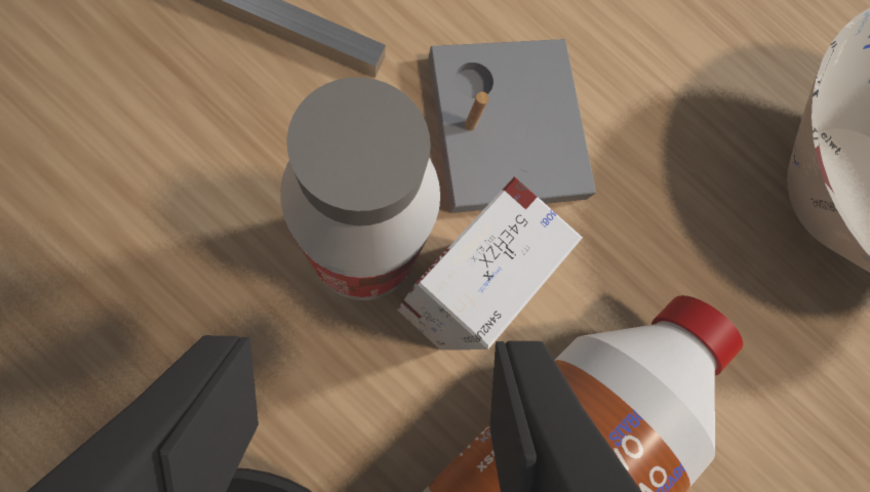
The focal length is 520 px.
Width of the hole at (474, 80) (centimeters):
1.8
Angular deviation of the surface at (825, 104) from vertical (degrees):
34
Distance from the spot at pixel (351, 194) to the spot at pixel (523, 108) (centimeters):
15.0
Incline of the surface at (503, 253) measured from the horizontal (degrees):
0
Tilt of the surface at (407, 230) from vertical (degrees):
21
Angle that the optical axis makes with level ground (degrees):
76
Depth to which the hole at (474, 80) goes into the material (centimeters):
0.6
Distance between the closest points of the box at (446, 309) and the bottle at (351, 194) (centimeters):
0.6
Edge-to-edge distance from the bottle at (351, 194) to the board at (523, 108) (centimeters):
2.0
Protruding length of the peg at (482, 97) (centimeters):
2.6
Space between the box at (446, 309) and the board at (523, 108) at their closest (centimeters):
1.4
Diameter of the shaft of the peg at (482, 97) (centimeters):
0.5
